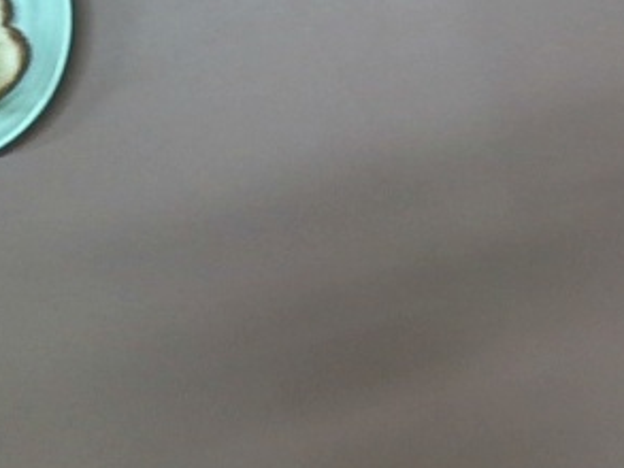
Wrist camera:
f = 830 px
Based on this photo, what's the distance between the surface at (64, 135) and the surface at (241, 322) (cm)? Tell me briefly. Roughly 16.6 centimetres.
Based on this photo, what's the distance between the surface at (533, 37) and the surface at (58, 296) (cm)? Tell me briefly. Roughly 35.9 centimetres.
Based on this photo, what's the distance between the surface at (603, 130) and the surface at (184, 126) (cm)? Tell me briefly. Roughly 27.9 centimetres.
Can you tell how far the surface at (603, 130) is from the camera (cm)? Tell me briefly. Somewhere near 54.1 centimetres.
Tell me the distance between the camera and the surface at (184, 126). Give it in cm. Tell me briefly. The surface at (184, 126) sits about 55.3 centimetres away.
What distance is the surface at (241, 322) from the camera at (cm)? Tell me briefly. The surface at (241, 322) sits about 58.1 centimetres away.
